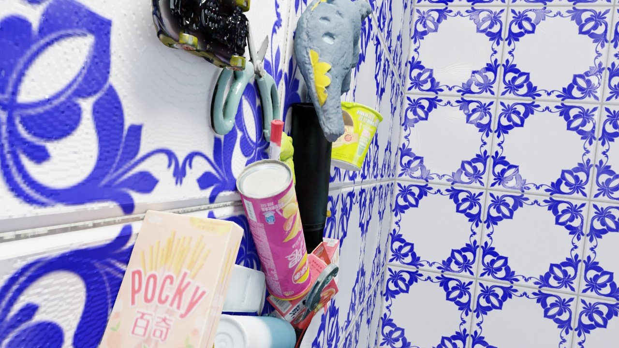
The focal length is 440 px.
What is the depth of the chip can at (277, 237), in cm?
59.8
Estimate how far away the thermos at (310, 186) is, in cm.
73.6
